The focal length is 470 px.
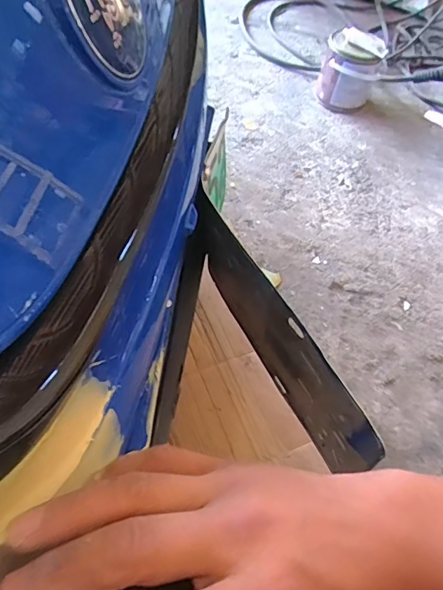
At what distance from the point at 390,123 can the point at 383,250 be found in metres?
0.509

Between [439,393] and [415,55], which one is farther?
[415,55]

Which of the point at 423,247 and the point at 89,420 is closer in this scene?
the point at 89,420

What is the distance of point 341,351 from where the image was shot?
931mm

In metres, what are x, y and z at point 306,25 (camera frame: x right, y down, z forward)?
(0.296, -0.937, 1.624)

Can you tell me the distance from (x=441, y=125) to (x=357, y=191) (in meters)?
0.442

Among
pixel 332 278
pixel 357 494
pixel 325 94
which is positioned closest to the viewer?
pixel 357 494

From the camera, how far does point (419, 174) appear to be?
1232mm

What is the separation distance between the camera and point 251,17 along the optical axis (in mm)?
1658

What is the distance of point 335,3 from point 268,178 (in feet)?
3.375

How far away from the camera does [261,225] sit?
1104mm

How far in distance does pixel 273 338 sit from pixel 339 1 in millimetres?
1778

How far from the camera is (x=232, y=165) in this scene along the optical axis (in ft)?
3.968

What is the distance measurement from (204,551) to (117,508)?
0.037 meters

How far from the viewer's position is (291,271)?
1.023m

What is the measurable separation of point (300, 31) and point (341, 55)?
1.464 ft

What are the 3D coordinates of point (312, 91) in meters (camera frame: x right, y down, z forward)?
(0.277, -0.621, 1.425)

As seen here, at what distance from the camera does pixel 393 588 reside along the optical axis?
184 mm

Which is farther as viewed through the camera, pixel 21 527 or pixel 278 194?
pixel 278 194

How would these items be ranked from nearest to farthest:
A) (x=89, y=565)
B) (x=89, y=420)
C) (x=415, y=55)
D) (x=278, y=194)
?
(x=89, y=565)
(x=89, y=420)
(x=278, y=194)
(x=415, y=55)

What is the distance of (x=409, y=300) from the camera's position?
1.009 metres

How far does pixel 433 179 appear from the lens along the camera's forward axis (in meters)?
1.242

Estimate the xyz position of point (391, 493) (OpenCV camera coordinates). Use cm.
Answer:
(7.6, 8.9, 20.9)
